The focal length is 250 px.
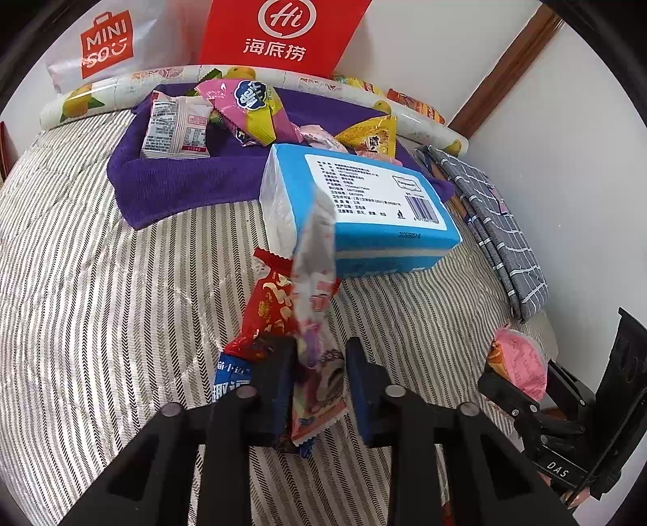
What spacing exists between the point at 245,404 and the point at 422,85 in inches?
28.50

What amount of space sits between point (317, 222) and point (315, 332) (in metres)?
0.047

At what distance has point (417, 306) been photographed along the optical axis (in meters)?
0.207

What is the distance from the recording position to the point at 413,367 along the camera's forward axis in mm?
178

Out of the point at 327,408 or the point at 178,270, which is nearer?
the point at 327,408

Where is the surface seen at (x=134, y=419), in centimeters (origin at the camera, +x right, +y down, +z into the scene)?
(-10.5, 7.8, 9.4)

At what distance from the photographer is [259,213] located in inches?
7.75

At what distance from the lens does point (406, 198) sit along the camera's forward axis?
0.178 metres

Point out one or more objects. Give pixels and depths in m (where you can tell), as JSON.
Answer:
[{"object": "striped cloth", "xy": [101, 283]}, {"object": "blue tissue pack", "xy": [364, 202], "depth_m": 0.154}, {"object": "purple towel", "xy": [178, 178], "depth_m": 0.150}, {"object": "blue packet", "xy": [228, 378], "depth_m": 0.119}, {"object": "red packet", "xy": [269, 307], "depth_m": 0.128}, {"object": "long pink-and-white snack packet", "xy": [317, 323], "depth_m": 0.107}]

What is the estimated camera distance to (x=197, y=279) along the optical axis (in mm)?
151

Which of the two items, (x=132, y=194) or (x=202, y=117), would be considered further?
(x=202, y=117)

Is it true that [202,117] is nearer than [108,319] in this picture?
No

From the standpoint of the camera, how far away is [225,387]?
11.6cm

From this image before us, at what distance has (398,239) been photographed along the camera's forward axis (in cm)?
16.2

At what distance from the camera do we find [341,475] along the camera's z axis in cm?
12.1

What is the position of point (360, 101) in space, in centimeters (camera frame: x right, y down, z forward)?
(6.9, -30.0, 33.2)

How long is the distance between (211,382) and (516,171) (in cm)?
76.6
